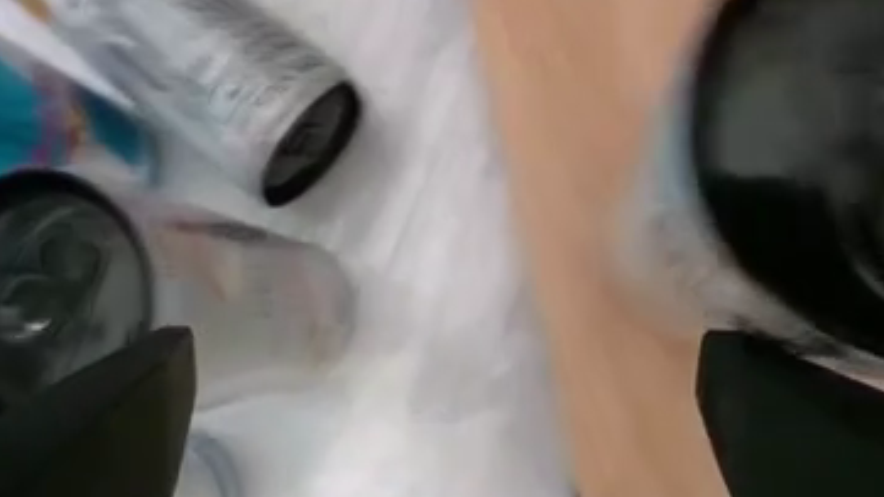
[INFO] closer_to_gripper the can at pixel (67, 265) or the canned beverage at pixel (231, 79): the can
